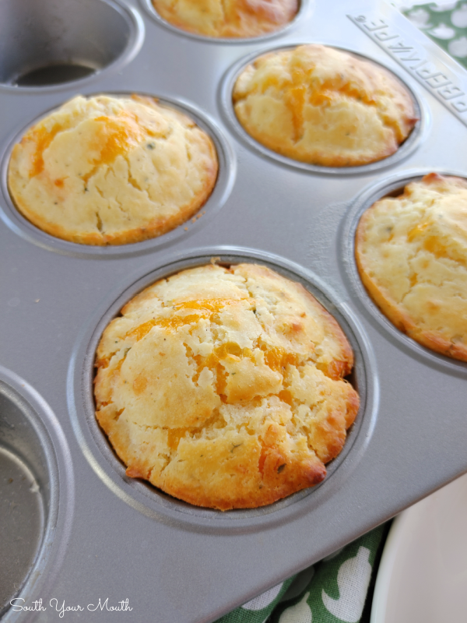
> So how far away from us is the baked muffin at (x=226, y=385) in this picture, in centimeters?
15.1
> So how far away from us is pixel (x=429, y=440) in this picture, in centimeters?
15.4
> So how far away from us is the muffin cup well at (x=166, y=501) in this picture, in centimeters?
14.4
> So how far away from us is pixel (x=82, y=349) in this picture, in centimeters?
16.2
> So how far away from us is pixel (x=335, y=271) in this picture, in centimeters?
18.0
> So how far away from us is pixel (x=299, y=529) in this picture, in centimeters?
14.0
